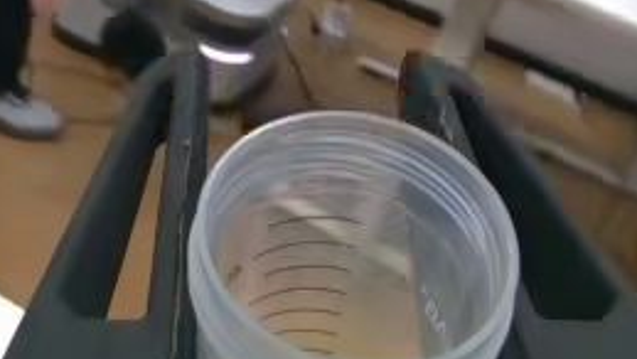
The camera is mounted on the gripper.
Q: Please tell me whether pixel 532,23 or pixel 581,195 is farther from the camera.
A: pixel 532,23
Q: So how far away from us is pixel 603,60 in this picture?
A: 3.10 m
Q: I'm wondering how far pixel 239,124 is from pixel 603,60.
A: 1.69 m
